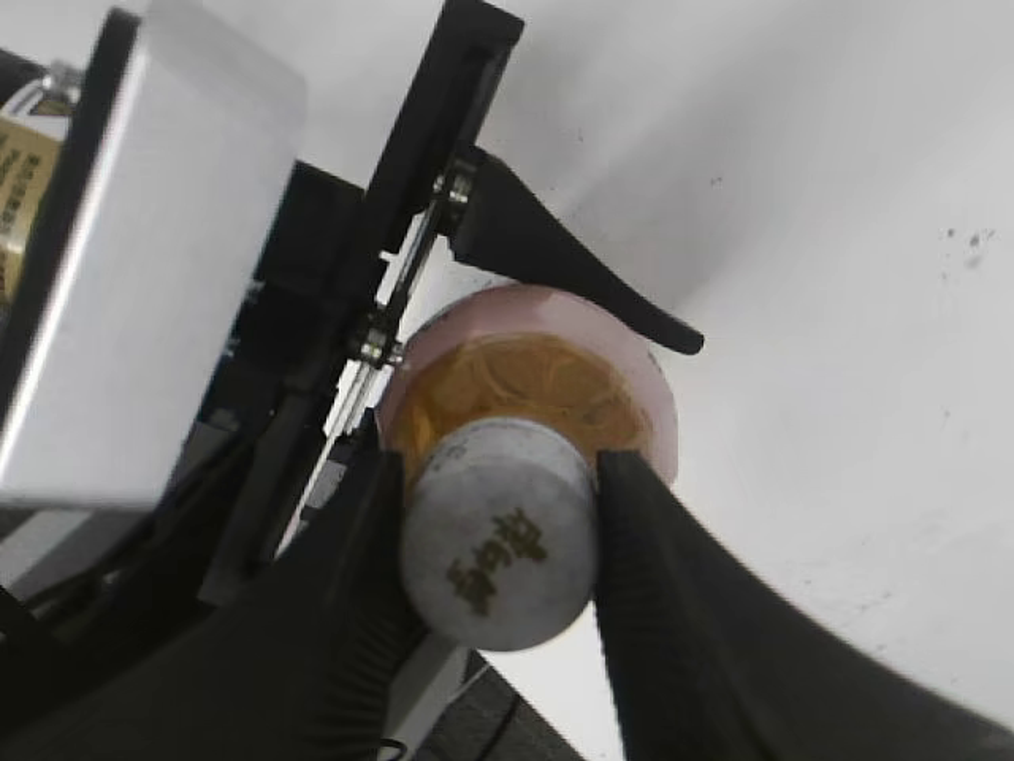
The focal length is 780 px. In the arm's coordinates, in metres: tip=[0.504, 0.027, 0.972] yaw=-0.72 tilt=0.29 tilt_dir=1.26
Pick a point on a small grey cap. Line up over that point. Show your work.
Small grey cap: at (498, 531)
Spot straight below the gripper: (503, 513)
Offset right in the image ≈ 0.000 m
Offset up in the image ≈ 0.004 m
Image right, in the arm's axes = (cos(yaw), sin(yaw)) = (cos(-0.72), sin(-0.72)) = (0.752, -0.659)
Image up, in the arm's axes = (-sin(yaw), cos(yaw)) = (0.659, 0.752)
Move = offset right * image right + offset up * image up = 0.000 * (0.752, -0.659) + 0.004 * (0.659, 0.752) = (0.003, 0.003) m
Goal = tip + move = (0.504, 0.027) + (0.003, 0.003) = (0.507, 0.030) m
Length of the move = sqrt(0.003^2 + 0.003^2) = 0.004 m
Already lined up (within 0.02 m)? 0.004 < 0.02, so yes
